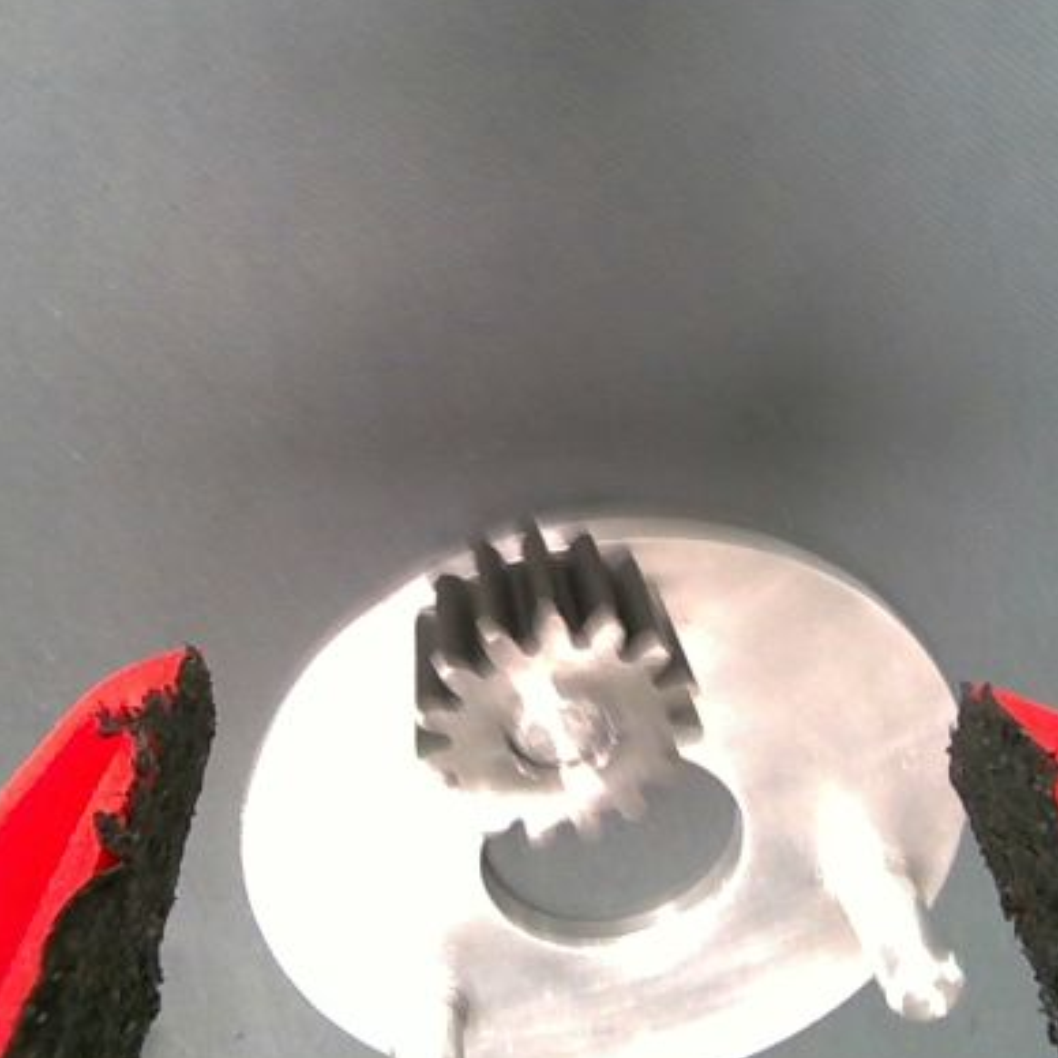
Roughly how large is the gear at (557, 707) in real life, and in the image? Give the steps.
Physical size ≈ 4.0 cm
Endpoints: (557, 552), (557, 827)
Apparent size = 827 - 552 = 275 px
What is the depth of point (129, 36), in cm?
13.9
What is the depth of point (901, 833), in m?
0.20
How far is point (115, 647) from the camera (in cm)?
17.8
